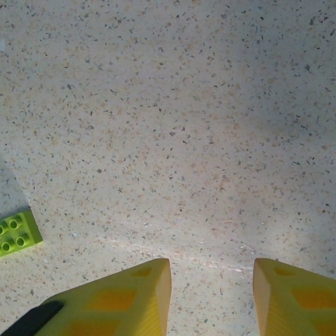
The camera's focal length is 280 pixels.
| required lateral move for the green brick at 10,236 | Left |
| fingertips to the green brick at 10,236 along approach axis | 12 centimeters |
